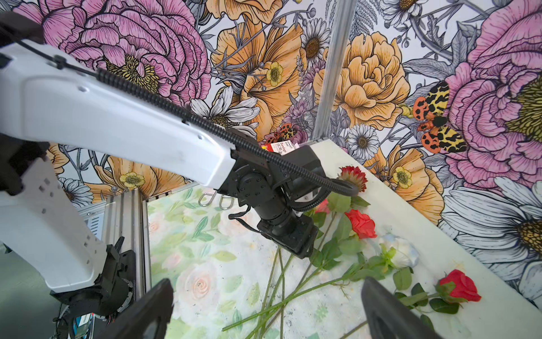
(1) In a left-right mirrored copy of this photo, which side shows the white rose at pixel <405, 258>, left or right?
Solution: left
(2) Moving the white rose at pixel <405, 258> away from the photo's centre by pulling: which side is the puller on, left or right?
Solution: right
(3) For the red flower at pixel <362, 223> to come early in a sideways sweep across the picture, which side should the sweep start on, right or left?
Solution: right
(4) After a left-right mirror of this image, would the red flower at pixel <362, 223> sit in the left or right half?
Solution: left
